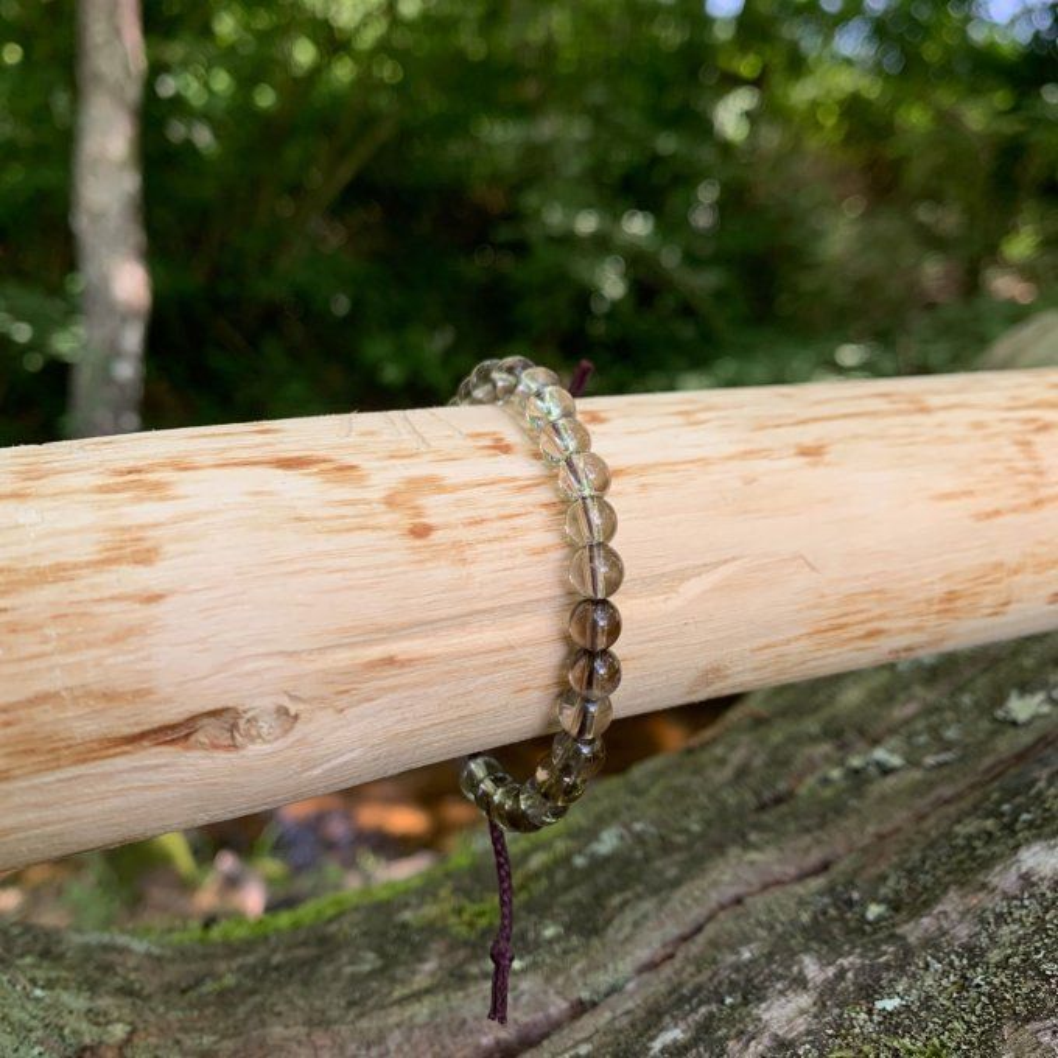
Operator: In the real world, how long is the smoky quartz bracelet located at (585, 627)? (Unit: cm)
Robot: 9.8
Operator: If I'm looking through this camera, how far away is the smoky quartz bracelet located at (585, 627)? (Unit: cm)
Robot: 21.3
